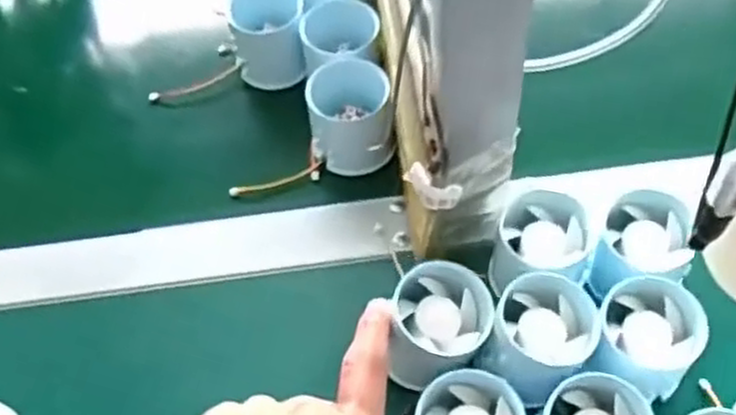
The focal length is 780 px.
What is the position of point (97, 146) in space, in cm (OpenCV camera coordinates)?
(-32.3, -7.1, 96.2)

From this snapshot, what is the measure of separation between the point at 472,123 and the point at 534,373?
0.126 m

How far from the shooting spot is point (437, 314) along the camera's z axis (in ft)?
1.315

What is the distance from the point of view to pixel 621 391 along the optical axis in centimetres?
36.8

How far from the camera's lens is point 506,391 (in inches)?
14.49

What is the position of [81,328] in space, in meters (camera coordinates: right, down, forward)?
(-0.181, 0.078, 0.503)

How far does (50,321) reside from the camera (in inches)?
19.71

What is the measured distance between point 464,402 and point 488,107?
14.5 cm

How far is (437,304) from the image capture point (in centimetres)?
40.3

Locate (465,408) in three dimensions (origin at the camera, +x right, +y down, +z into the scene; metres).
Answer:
(0.049, 0.099, 0.378)

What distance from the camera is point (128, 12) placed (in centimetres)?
185.8

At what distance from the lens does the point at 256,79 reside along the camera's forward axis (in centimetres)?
56.3

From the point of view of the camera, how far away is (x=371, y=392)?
351mm

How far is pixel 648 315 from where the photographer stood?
1.290 feet
